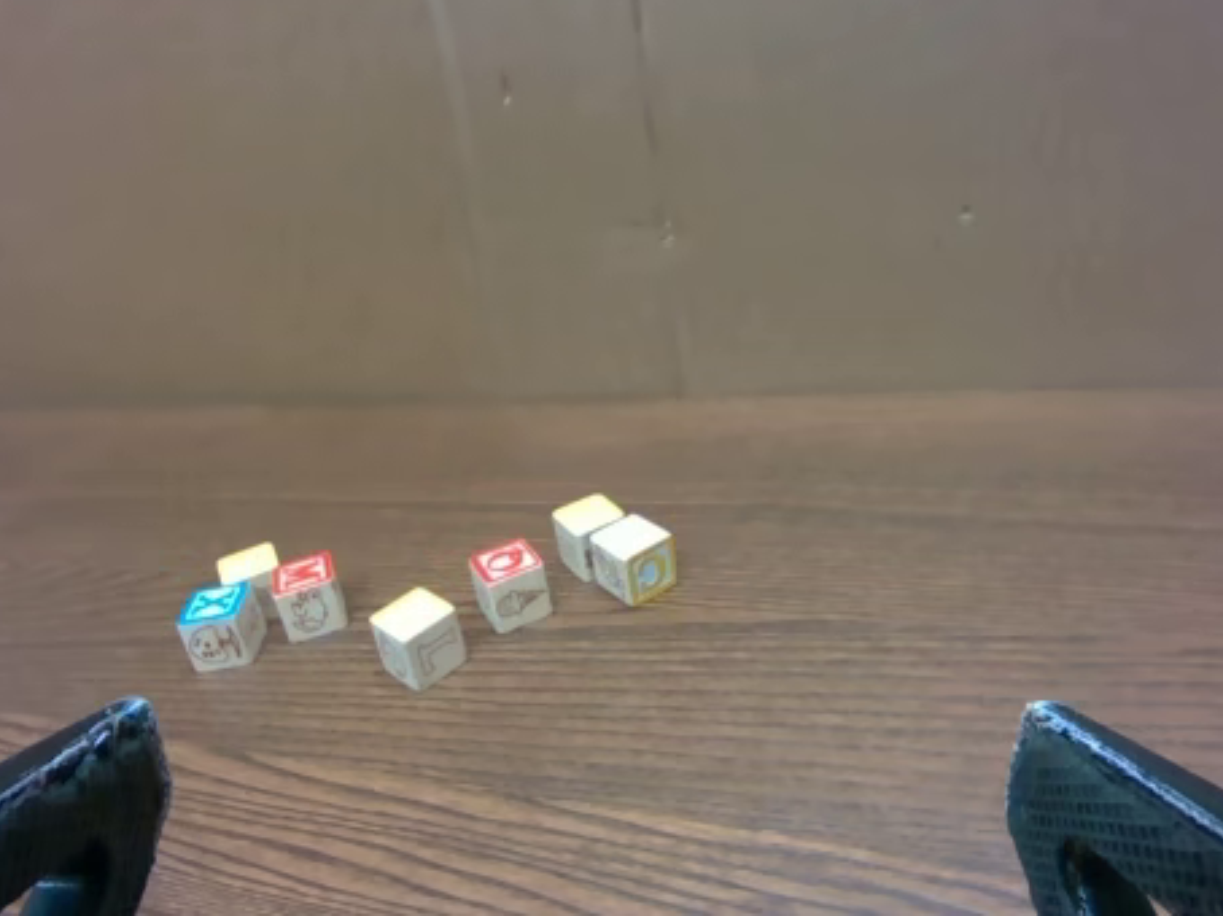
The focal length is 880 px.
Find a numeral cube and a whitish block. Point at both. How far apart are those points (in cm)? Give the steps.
Numeral cube: pixel (305, 580), depth ~ 44.1 cm
Whitish block: pixel (222, 623), depth ~ 42.4 cm
Offset in the image plane ~ 4.0 cm
Depth offset = 44.1 - 42.4 = 1.7 cm
Straight-line distance = sqrt(offset in the image plane**2 + depth offset**2) = sqrt(4.0**2 + 1.7**2) = 4.3 cm
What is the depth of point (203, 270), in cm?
76.5
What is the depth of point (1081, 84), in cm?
49.3
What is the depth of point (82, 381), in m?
0.89
